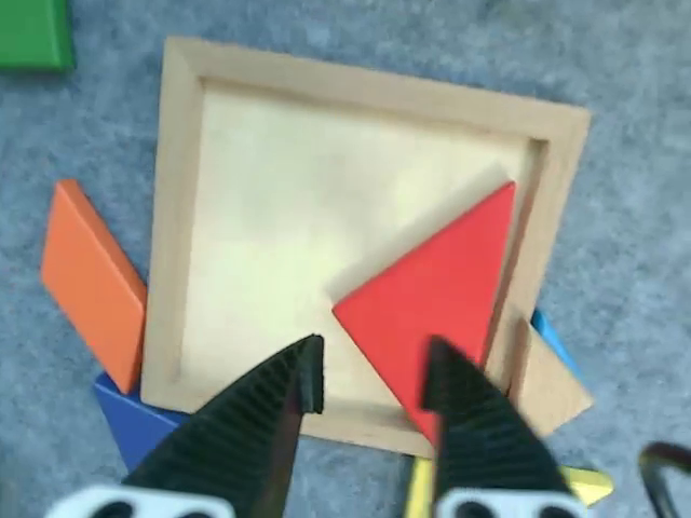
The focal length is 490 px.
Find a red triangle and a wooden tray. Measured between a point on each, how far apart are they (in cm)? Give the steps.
Red triangle: pixel (437, 290), depth ≈ 15.1 cm
Wooden tray: pixel (306, 172), depth ≈ 15.2 cm
Offset in the image plane ≈ 5.5 cm
Depth offset = 15.2 - 15.1 = 0.1 cm
Straight-line distance = √(offset in the image plane² + depth offset²) = √(5.5² + 0.1²) = 5.5 cm
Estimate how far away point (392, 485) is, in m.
0.182
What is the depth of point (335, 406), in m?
0.169
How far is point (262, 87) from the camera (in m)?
0.141
